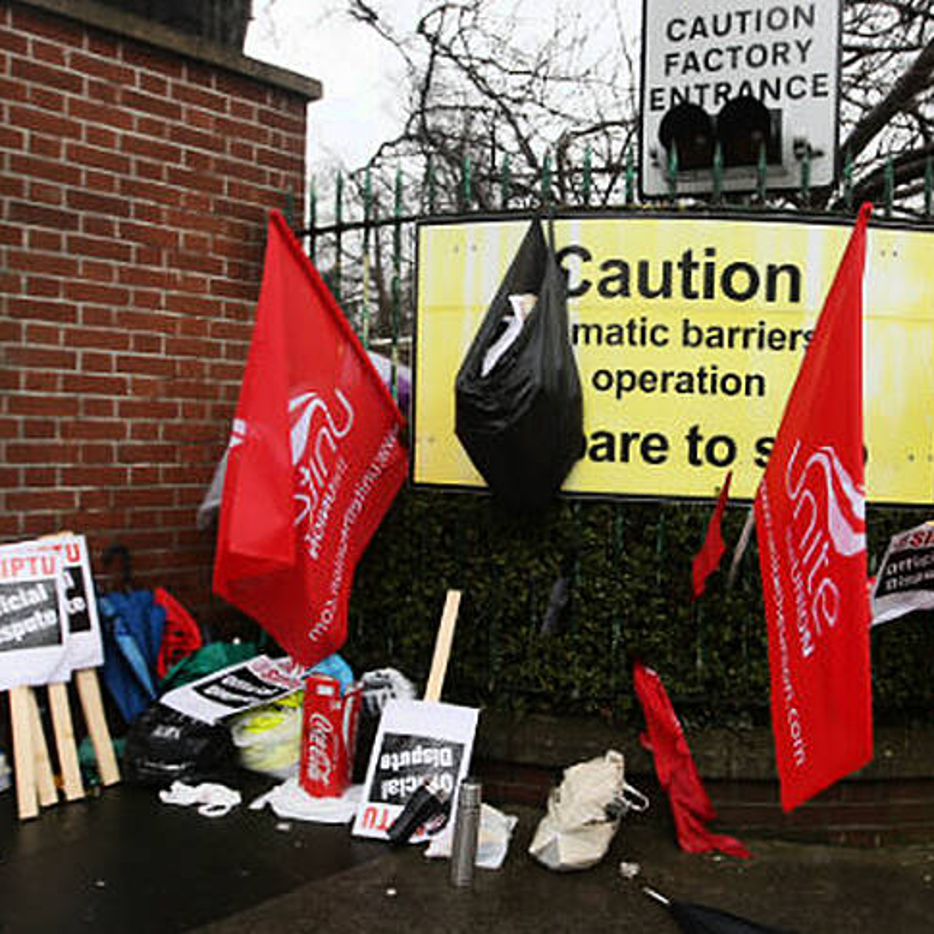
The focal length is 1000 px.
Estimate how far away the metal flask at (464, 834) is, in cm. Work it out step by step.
Endpoints: (470, 779), (461, 888)
Real span ≈ 34.4 cm
Span in the image = sqrt((470 - 461)^2 + (888 - 779)^2) = 109 px
Distance = focal length * real span / span in the image = 1000 * 34.4 / 109 = 315.6 cm
